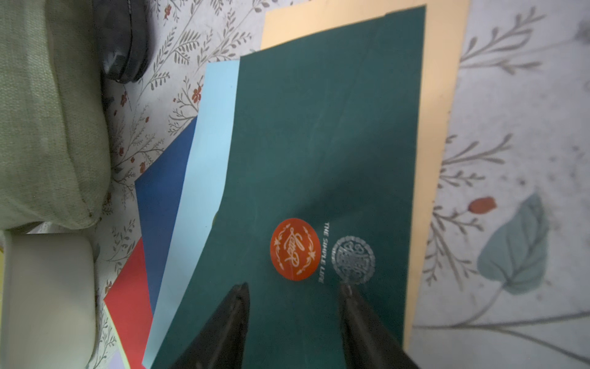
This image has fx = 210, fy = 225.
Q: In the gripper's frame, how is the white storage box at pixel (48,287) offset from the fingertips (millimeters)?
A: 251 millimeters left, 97 millimeters down, 78 millimeters forward
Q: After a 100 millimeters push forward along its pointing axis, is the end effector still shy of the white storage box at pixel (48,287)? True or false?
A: false
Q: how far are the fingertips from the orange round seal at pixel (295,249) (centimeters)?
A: 2.4 centimeters
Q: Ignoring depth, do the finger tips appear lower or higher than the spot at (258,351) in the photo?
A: higher
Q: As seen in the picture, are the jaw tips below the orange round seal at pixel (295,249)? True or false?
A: true
